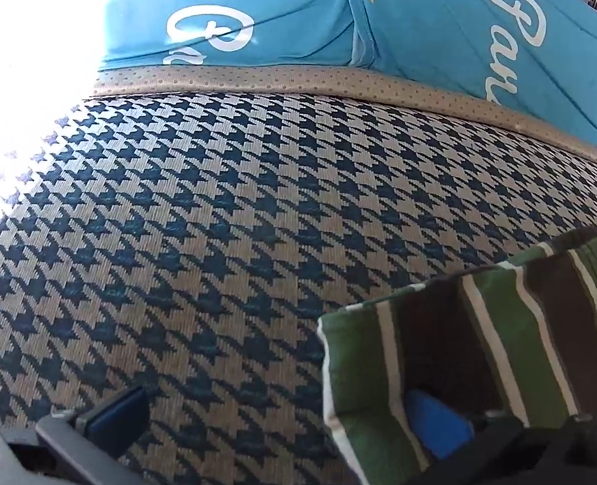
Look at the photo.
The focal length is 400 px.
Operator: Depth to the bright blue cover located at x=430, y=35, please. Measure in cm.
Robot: 32.7 centimeters
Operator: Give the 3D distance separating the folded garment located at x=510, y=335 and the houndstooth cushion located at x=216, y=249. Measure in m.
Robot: 0.151 meters
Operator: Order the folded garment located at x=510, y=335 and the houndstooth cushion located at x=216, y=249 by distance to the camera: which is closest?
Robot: The folded garment
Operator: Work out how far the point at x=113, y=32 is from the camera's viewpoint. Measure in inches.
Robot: 12.1 inches
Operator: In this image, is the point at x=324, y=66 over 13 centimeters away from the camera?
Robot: Yes
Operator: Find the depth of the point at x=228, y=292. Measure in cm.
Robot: 19.5 centimeters
